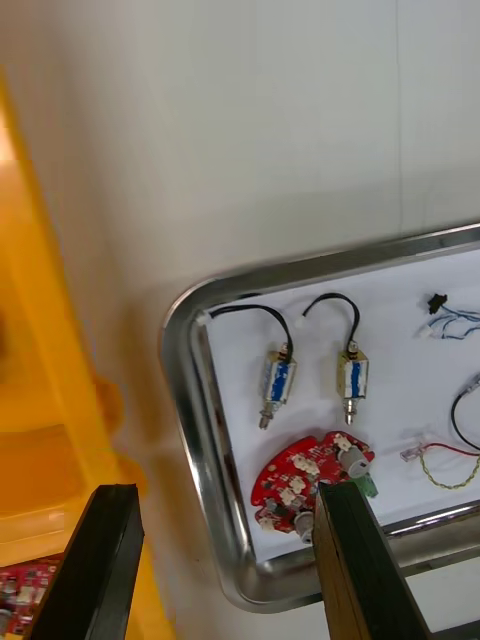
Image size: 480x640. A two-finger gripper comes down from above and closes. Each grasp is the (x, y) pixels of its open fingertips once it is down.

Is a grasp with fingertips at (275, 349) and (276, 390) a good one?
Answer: No

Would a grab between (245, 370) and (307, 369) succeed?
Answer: Yes

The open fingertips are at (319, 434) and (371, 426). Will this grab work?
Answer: No

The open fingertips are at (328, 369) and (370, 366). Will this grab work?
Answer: Yes

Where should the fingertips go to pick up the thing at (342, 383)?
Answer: [[320, 388], [375, 381]]

